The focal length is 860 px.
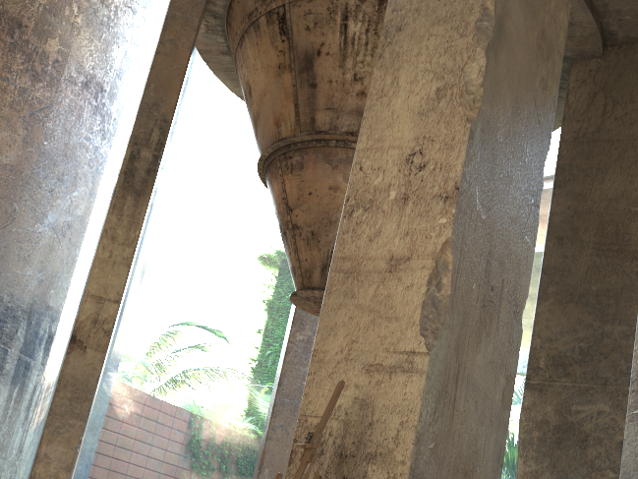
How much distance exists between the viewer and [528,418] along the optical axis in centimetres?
715

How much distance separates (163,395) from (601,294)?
106ft

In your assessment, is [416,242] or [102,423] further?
[102,423]

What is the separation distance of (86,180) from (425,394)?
7.95 metres

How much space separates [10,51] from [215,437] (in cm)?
2938

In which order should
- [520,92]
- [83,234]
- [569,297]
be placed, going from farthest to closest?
1. [83,234]
2. [569,297]
3. [520,92]

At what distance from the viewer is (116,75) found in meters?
11.4

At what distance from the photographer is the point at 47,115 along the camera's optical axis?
10.2 metres

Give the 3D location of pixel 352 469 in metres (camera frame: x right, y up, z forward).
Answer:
(0.15, -1.03, 3.79)

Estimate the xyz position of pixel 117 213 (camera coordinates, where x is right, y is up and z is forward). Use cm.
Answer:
(-179, 22, 764)

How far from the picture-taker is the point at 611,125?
7.92 meters

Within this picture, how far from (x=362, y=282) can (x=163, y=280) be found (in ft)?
68.6

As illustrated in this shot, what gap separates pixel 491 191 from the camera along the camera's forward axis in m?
4.49

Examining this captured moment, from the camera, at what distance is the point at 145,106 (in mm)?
8025

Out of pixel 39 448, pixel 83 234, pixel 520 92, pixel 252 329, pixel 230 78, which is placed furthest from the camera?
pixel 252 329

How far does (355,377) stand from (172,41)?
17.1 ft

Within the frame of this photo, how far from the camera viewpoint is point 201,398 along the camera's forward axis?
22.7 metres

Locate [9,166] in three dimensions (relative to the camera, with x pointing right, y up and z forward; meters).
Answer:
(-3.49, 0.82, 9.71)

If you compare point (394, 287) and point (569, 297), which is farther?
point (569, 297)

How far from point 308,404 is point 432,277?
2.74ft

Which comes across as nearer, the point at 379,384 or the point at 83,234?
the point at 379,384

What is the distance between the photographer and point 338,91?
7.62 m

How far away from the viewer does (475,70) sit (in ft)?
14.5
